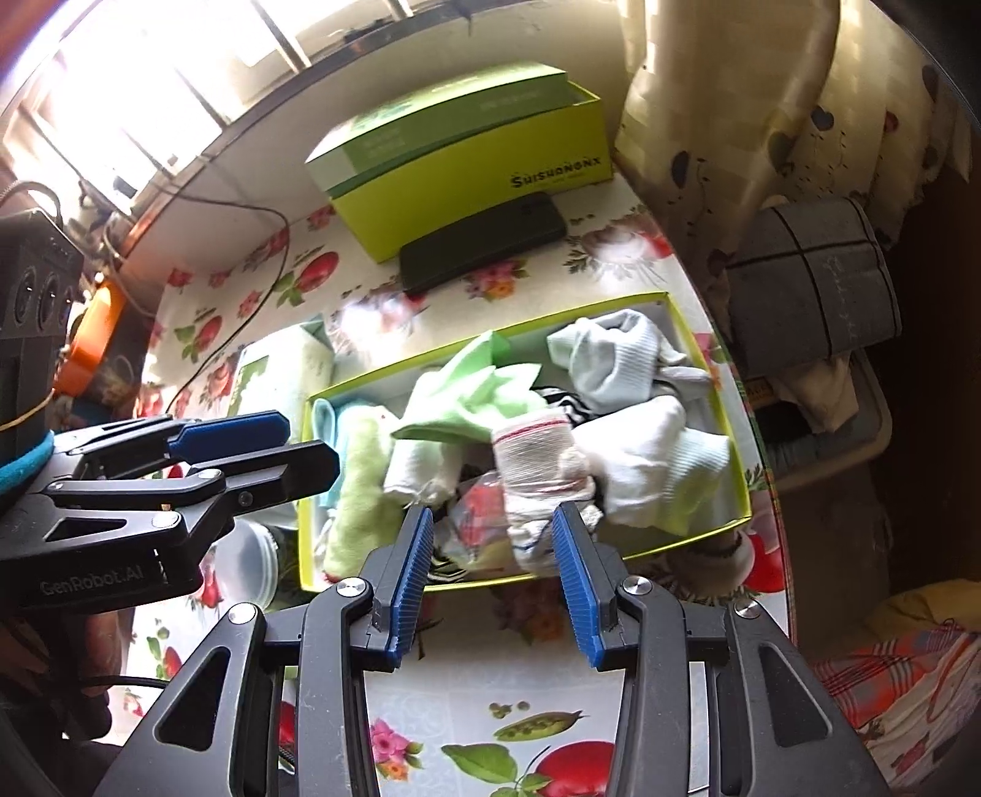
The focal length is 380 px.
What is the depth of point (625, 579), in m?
0.082
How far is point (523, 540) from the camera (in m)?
0.166
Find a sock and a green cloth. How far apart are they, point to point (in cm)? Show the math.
Sock: pixel (543, 471), depth ≈ 16.6 cm
Green cloth: pixel (458, 402), depth ≈ 20.1 cm
Difference in the image plane ≈ 5.2 cm
Depth difference = 20.1 - 16.6 = 3.5 cm
Straight-line distance = √(difference in the image plane² + depth difference²) = √(5.2² + 3.5²) = 6.3 cm
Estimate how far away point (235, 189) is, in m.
0.392
